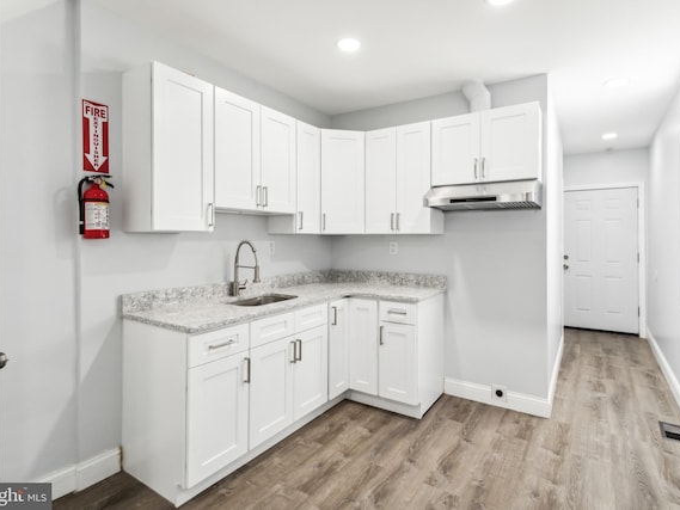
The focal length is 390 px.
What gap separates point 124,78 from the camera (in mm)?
2295

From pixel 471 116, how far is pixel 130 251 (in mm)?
2586

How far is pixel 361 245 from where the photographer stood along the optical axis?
3.91 m

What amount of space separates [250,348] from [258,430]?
0.53 m

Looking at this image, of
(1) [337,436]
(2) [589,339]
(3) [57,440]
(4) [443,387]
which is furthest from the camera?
(2) [589,339]

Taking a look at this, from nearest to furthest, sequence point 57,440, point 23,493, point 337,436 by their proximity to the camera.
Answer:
point 23,493 < point 57,440 < point 337,436

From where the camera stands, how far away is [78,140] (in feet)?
7.06

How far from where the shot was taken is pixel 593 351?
15.2 ft

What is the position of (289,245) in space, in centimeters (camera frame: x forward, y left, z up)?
(358, 46, 9)

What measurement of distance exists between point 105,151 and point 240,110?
0.87 metres

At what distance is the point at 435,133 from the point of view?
3.13 meters

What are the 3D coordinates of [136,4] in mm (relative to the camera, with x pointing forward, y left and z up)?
(2204, 1139, 1411)

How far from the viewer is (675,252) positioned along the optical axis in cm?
338

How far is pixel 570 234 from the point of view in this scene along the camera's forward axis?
18.6 ft

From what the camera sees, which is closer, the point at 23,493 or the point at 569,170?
the point at 23,493

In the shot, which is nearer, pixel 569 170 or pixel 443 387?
pixel 443 387

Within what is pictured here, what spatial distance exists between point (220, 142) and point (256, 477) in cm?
206

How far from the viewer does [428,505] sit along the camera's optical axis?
78.5 inches

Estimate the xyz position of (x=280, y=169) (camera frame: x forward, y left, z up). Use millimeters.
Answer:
(3002, 459, 667)

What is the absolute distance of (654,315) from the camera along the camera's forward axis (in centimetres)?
465

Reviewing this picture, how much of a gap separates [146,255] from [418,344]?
2014mm

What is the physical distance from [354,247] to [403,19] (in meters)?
2.14

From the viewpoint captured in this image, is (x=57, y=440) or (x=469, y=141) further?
(x=469, y=141)
